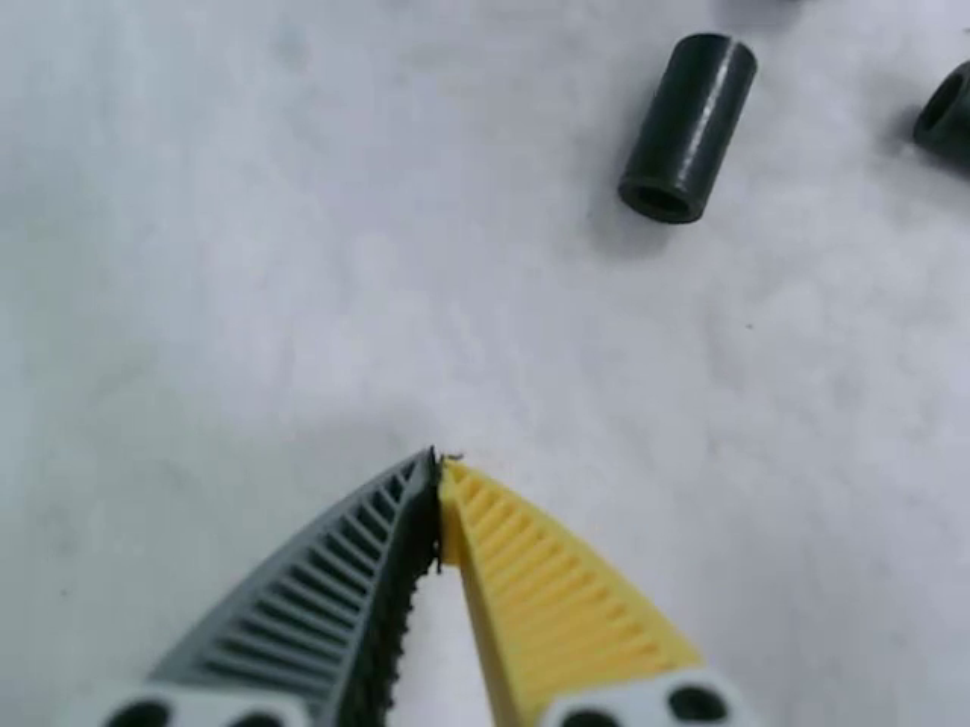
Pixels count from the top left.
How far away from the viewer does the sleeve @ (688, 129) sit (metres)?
approximately 0.133 metres
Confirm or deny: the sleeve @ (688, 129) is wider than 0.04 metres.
no
